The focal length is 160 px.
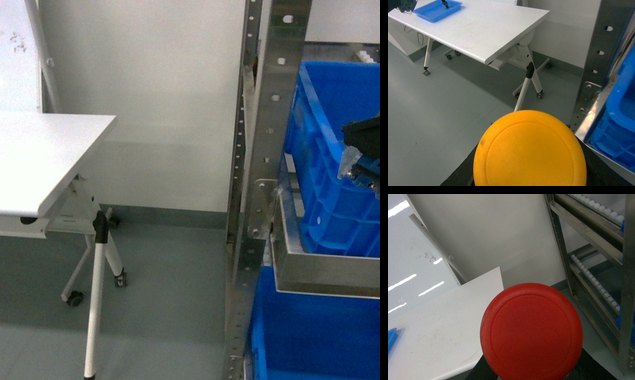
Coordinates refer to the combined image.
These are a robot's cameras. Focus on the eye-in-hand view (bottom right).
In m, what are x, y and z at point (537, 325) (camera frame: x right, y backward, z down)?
(0.009, -0.064, 0.015)

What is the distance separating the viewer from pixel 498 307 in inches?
2.55

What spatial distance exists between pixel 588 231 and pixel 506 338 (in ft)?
2.074

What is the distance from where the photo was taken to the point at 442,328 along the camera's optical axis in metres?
0.651

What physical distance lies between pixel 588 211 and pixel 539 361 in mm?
724

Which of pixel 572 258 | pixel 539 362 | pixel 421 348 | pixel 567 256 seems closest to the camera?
pixel 539 362

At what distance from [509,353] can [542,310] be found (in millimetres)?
22

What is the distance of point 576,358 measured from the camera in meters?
0.063

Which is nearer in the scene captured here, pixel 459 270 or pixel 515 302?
pixel 515 302

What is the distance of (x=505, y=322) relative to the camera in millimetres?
64

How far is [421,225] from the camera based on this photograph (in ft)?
2.328

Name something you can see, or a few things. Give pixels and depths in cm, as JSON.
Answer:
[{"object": "red button", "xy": [532, 329], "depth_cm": 6.4}]

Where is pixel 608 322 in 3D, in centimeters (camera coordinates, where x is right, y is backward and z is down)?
(51.9, -85.7, 18.5)

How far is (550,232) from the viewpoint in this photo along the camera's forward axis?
3.680 feet

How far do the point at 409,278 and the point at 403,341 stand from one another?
1.121 feet

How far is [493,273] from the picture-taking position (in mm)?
793

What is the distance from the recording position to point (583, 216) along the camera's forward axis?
64.2 centimetres

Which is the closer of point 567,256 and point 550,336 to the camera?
point 550,336
